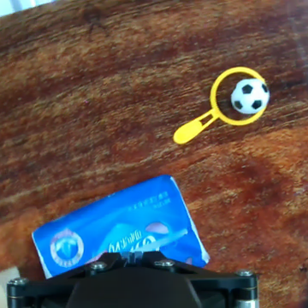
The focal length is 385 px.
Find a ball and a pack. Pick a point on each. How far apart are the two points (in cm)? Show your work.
Ball: at (251, 96), depth ~ 37.9 cm
Pack: at (114, 231), depth ~ 35.3 cm
Difference across the image ~ 18.4 cm
Depth difference = 37.9 - 35.3 = 2.6 cm
Straight-line distance = sqrt(difference across the image**2 + depth difference**2) = sqrt(18.4**2 + 2.6**2) = 18.6 cm
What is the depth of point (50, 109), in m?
0.40
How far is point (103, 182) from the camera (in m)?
0.40
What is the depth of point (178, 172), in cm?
40.7
